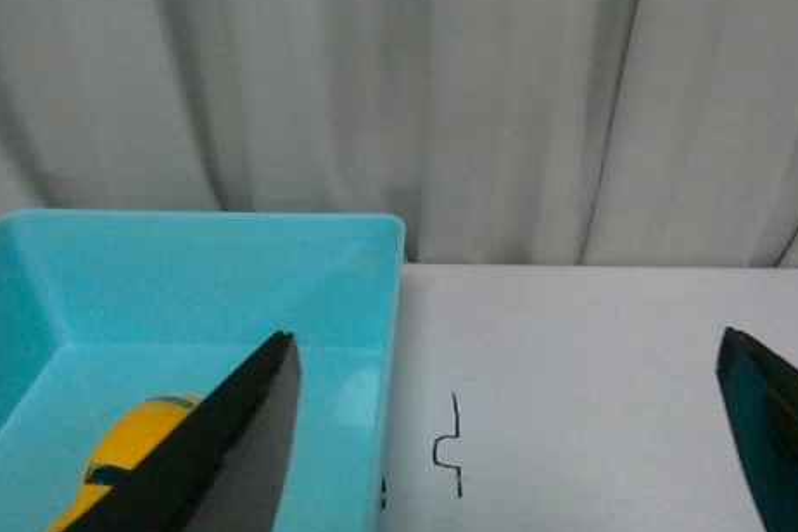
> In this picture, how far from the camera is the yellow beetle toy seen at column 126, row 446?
Approximately 33.9 cm.
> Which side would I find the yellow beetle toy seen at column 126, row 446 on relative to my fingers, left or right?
Left for the yellow beetle toy seen at column 126, row 446.
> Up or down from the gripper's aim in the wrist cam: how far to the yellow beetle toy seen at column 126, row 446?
Estimate: 20.9 cm down.
